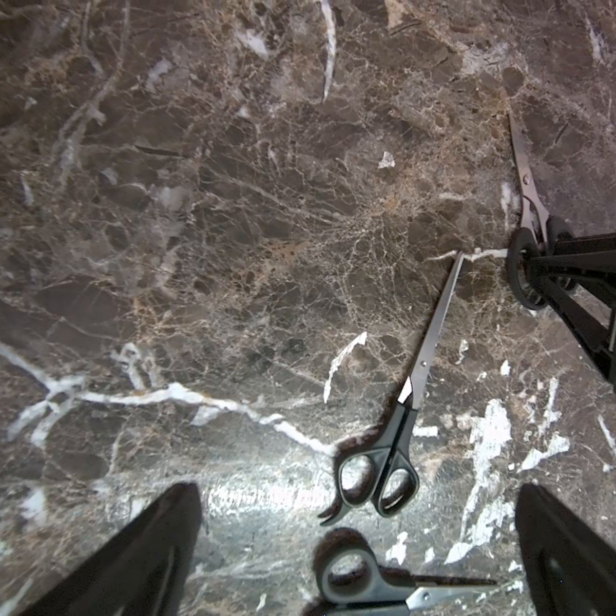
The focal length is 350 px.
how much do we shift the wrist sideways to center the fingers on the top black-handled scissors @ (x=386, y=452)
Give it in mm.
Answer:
The TCP must translate sideways to align with the top black-handled scissors @ (x=386, y=452), by 17 mm right.
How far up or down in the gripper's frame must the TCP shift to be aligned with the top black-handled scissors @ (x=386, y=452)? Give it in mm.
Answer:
The up/down offset of the top black-handled scissors @ (x=386, y=452) from the tool axis, in the gripper's own frame, is 68 mm down.
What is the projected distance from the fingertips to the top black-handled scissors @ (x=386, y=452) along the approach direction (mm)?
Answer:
Projected onto the approach axis, the distance from the fingertips to the top black-handled scissors @ (x=386, y=452) comes to 76 mm.
